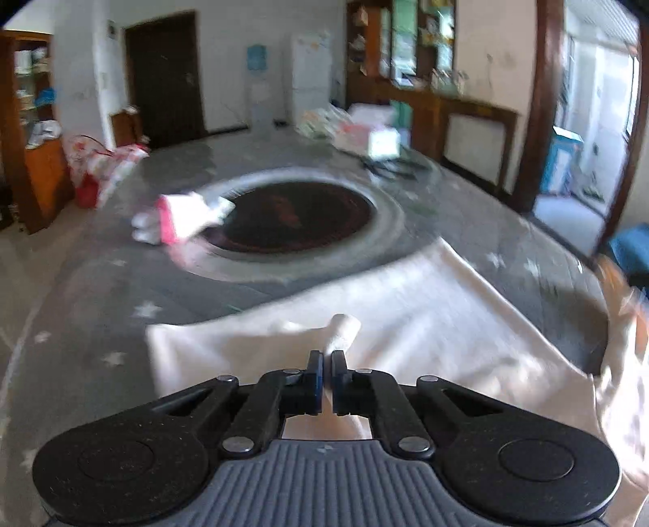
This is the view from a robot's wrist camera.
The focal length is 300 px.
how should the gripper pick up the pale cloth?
pinch a raised fold between the jaws and lift it slowly so it doesn't drag other things along.
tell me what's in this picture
a black gripper is over a grey table with a pale cloth and a few other things on it, in a room with wooden furniture and a dark door.
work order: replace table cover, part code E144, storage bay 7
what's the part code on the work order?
E144
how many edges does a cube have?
12 edges
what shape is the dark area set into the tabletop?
it's round.
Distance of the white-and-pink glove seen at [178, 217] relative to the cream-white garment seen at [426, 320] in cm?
Best guess: 28.9 cm.
